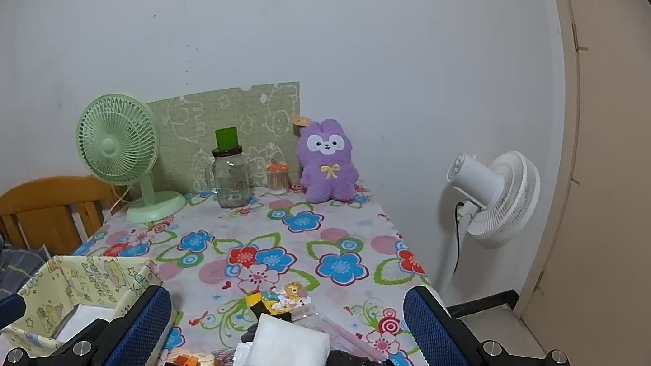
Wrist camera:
Input: Which direction should a lid resting on the purple plush bunny near (323, 148) be shifted in the image to cover the green cap near (225, 136) instead, left or right?
Output: Left.
Input: If the image were rotated 180 degrees, which side of the white fan near (502, 191) would the green cap near (225, 136) be on, right or left?
Output: Right.
Input: If I flick the white fan near (502, 191) sideways toward whichever left-or-right border of the image is farthest, does it go right or left?
Output: Left.
Input: If y grows downward from the top of the photo, does the white fan near (502, 191) have a smaller y than the green cap near (225, 136)?
Output: No.
